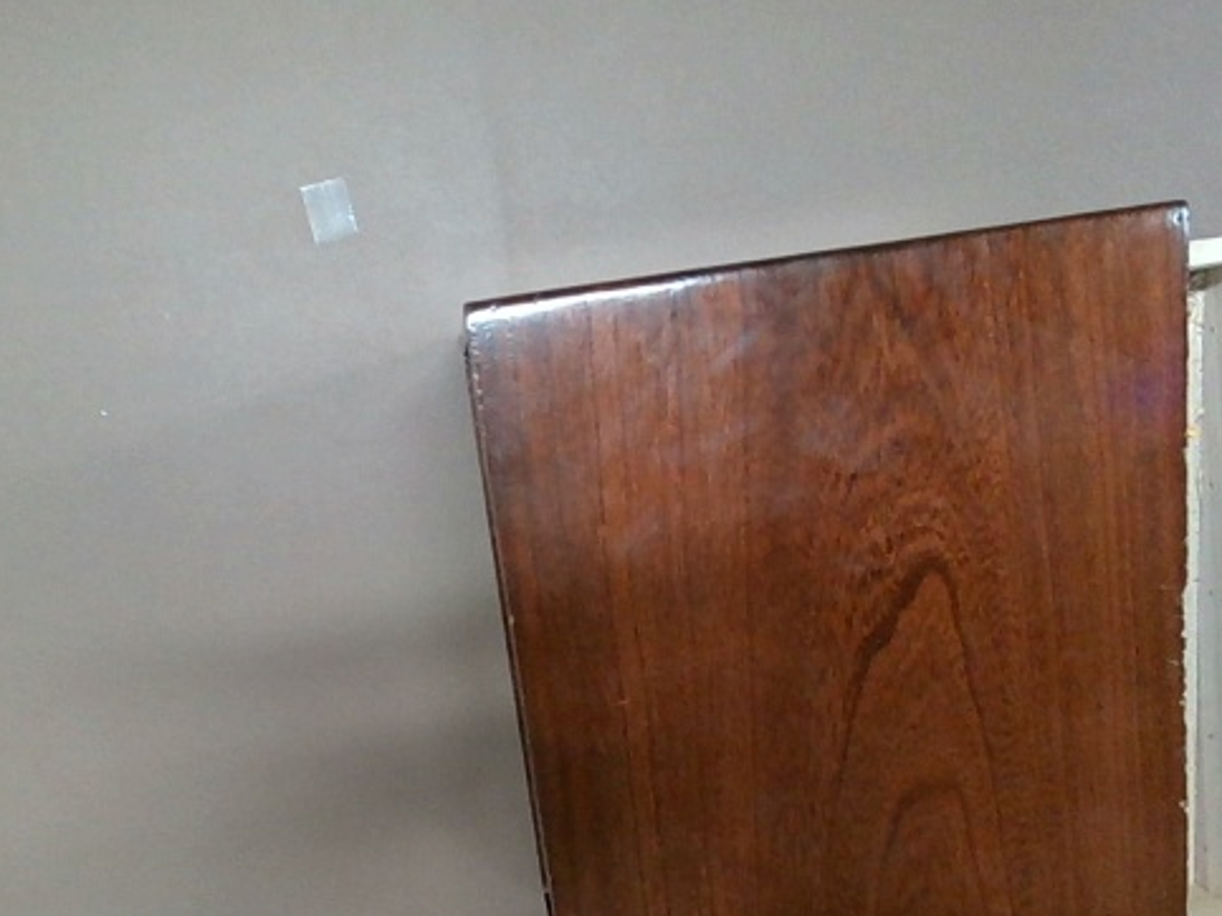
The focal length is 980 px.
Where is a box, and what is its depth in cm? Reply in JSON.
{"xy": [856, 636], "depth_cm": 36.6}
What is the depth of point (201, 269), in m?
0.526
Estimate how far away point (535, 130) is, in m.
0.519
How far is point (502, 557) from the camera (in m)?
0.356
